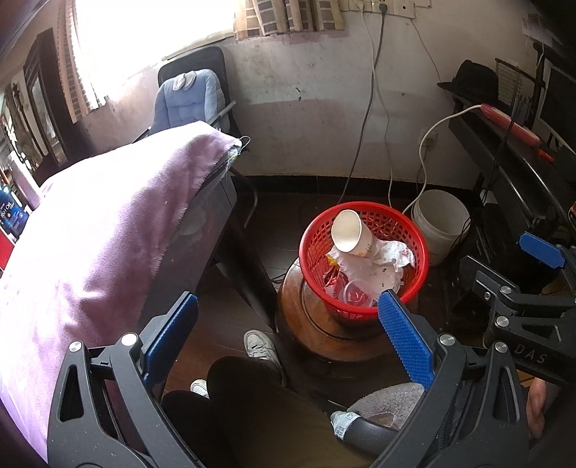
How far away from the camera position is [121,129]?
3.510ft

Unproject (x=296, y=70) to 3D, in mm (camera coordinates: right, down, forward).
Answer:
(33, -666, 752)

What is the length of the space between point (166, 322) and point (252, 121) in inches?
42.40

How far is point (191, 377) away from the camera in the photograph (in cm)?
70.2

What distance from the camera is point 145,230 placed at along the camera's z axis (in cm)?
15.9

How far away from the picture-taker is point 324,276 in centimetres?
42.6

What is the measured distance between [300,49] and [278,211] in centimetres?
83.1

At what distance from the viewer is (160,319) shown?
79 mm

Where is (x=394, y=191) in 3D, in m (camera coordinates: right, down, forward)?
(0.580, -0.214, 1.109)

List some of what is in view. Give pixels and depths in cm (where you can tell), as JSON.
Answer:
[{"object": "white paper cup", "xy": [353, 234], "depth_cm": 35.0}, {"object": "round wooden stool", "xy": [306, 324], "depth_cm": 44.2}, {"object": "red mesh basket", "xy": [417, 245]}, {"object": "white bucket", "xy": [441, 219], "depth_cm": 82.4}]

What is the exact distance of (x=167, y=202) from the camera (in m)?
0.181

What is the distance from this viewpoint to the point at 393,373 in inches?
25.21

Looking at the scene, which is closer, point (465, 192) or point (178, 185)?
point (178, 185)

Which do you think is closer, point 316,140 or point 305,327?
point 305,327

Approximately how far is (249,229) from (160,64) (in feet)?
3.378

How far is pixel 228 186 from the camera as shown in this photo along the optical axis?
0.303 meters

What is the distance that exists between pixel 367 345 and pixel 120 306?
43.6 centimetres

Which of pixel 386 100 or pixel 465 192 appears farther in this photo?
pixel 465 192
